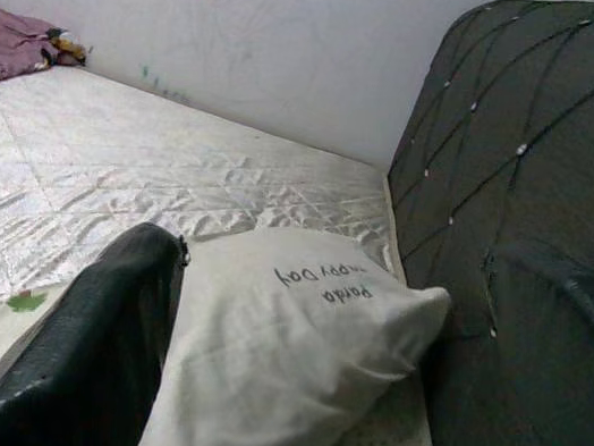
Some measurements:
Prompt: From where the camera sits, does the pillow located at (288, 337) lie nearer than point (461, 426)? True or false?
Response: true

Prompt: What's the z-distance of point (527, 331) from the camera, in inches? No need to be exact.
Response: about 3 in

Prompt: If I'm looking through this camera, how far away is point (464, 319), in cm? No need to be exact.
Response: about 62 cm

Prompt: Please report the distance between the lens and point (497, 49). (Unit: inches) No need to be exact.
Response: about 33 in

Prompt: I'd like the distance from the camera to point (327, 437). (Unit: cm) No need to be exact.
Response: about 44 cm

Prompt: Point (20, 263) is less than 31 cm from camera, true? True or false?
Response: false

